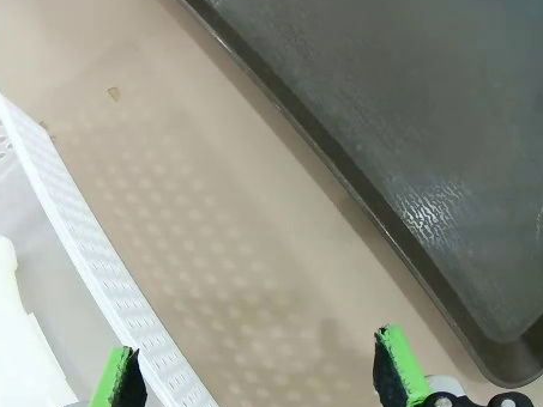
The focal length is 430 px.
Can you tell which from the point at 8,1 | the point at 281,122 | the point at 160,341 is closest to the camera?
the point at 160,341

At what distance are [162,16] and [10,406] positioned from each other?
26.9cm

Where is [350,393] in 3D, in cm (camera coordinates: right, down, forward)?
(4.7, 10.9, 23.3)

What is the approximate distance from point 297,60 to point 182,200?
11.4 centimetres

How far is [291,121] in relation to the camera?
0.804 ft

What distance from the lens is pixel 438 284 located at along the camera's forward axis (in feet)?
0.736

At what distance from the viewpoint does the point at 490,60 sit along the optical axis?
25.6cm

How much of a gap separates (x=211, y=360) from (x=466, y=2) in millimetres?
294

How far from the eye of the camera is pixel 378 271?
9.60 inches

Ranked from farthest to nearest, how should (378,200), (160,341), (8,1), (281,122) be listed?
(8,1), (281,122), (378,200), (160,341)

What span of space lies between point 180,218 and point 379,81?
0.149m

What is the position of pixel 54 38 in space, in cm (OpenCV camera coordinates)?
(-16.5, -13.0, 29.0)

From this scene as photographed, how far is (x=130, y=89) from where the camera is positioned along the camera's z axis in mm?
276

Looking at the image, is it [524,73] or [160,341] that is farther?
[524,73]

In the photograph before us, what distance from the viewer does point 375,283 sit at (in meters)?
0.243

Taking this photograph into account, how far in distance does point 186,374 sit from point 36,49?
0.868 feet

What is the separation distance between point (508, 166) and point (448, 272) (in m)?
0.078

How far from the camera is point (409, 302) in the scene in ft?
0.788

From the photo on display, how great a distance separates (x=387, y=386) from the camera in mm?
119

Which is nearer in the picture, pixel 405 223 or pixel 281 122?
pixel 405 223

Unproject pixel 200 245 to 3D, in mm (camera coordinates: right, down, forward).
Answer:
(-42, 25, 254)

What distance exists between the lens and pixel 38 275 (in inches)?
10.18

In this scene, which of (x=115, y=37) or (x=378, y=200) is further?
(x=115, y=37)
